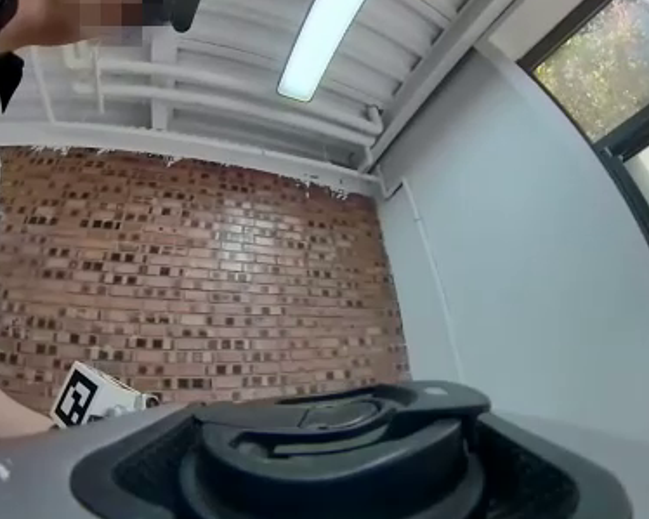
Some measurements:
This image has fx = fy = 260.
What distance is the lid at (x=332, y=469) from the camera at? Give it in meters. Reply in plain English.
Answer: The lid at (x=332, y=469) has a depth from the camera of 0.05 m.
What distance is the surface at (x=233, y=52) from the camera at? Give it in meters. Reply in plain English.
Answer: The surface at (x=233, y=52) has a depth from the camera of 1.38 m.
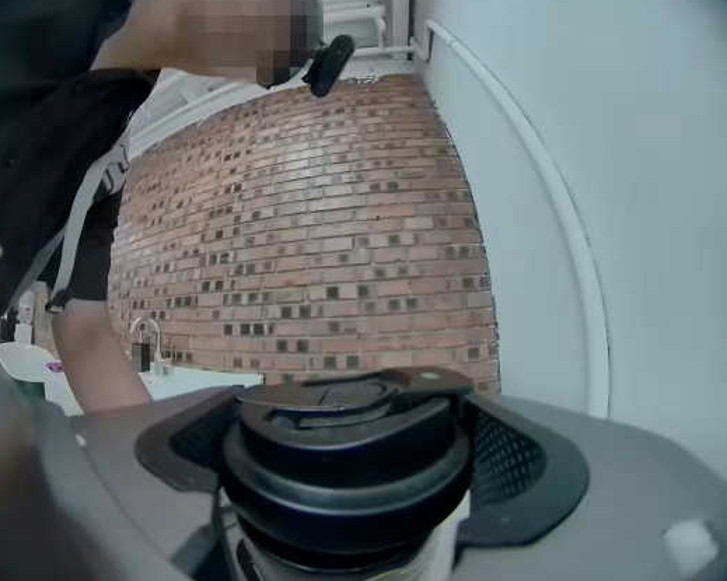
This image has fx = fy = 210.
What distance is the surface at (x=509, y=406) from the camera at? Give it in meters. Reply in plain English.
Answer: The surface at (x=509, y=406) has a depth from the camera of 0.06 m.
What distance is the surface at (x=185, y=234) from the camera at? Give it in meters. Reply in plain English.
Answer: The surface at (x=185, y=234) has a depth from the camera of 0.82 m.
